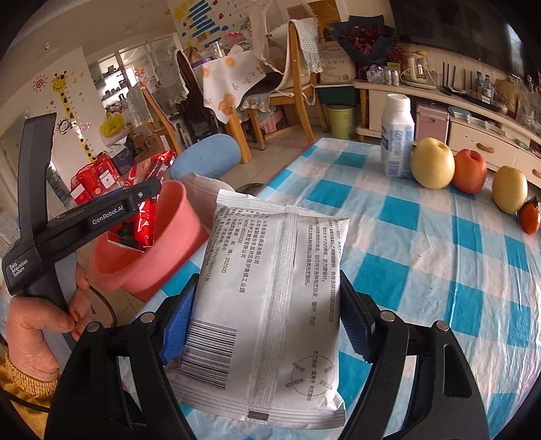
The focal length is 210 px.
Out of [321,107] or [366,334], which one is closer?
[366,334]

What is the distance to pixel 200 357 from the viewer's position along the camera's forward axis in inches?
2.98

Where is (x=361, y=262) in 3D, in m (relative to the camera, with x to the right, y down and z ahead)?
(0.104, 0.046, 0.210)

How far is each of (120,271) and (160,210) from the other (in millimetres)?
192

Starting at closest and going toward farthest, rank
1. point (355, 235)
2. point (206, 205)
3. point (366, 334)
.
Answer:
1. point (366, 334)
2. point (355, 235)
3. point (206, 205)

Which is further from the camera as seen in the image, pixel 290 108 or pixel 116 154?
pixel 116 154

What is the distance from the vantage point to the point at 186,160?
57.4 cm

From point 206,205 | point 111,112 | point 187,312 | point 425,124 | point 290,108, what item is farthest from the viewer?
point 111,112

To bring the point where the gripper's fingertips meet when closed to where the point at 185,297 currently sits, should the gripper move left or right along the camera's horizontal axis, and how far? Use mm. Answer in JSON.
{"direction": "left", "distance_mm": 40}

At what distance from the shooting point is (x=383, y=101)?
0.97 metres

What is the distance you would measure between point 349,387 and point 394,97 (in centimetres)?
35.1

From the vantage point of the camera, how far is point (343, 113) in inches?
48.83

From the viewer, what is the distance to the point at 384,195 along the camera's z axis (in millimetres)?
273

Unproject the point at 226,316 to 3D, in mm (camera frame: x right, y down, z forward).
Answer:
(-19, 45, 88)

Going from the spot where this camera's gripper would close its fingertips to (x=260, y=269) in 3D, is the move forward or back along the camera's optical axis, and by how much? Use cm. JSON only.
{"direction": "back", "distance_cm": 2.5}

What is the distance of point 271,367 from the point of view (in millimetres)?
75

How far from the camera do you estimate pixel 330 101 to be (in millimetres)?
1271

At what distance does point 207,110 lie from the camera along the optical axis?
1.26m

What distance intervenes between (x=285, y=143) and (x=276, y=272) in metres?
1.59

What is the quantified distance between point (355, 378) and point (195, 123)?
1719 mm

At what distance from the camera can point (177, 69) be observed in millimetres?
919

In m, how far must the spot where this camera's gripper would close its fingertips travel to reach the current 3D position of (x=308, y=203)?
0.19

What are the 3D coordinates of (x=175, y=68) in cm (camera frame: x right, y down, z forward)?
(-56.9, -94.3, 93.6)

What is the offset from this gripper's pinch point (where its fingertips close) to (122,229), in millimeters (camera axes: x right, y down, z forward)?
(-152, -28, 49)

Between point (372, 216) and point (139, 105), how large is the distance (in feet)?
6.08

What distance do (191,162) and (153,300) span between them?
17.91 inches

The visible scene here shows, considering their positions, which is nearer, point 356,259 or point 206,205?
point 356,259
